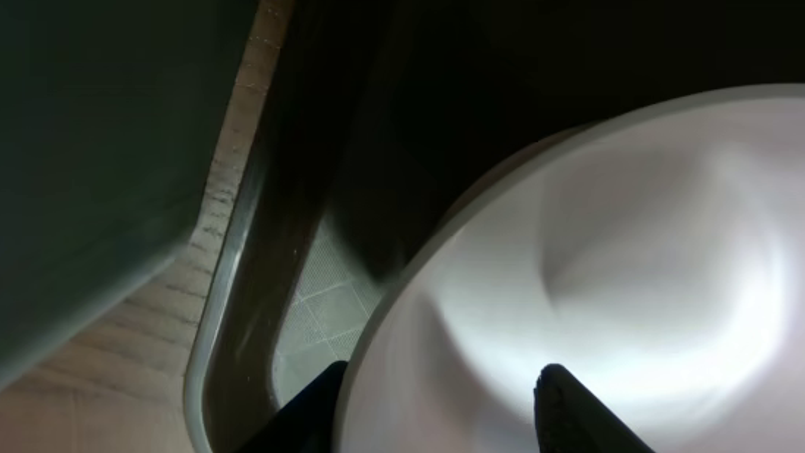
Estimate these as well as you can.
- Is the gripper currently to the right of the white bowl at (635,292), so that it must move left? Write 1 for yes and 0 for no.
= 0
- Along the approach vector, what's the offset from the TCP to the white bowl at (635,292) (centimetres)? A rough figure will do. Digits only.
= 2
